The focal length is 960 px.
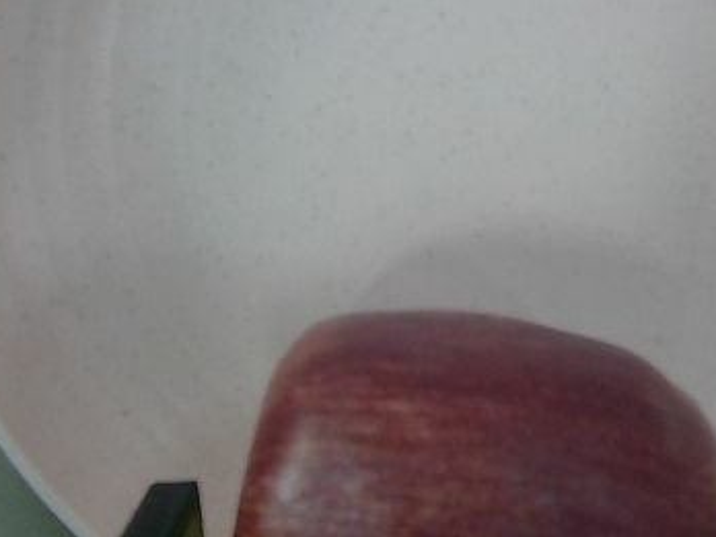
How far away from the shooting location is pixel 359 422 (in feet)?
0.400

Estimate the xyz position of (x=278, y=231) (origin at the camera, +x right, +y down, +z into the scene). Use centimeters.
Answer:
(-1.4, -0.7, 17.8)

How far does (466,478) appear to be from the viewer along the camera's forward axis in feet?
0.380

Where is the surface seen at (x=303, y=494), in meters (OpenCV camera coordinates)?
(-0.007, 0.028, 0.120)

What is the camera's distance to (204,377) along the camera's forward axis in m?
0.182

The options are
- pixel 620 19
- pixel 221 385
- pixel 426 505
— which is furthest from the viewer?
pixel 221 385

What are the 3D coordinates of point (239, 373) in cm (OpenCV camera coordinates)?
(-2.2, 2.0, 18.3)

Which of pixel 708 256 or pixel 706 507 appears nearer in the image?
pixel 706 507

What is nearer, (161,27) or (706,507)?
(706,507)

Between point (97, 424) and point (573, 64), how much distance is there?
0.105m

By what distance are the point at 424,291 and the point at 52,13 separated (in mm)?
80

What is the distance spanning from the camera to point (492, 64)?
0.547 feet

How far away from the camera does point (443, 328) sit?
0.138 meters

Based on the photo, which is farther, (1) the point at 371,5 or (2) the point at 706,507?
(1) the point at 371,5

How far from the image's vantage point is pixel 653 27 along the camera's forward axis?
0.532ft

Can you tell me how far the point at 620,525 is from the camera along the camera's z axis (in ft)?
0.381

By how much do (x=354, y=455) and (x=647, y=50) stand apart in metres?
0.090

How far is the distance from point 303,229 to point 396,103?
0.093ft

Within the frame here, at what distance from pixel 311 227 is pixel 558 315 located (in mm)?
48

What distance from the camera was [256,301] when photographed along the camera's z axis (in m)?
0.181

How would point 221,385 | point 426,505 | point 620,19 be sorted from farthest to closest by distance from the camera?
1. point 221,385
2. point 620,19
3. point 426,505

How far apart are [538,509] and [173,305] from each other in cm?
8.8

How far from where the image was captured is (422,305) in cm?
17.8
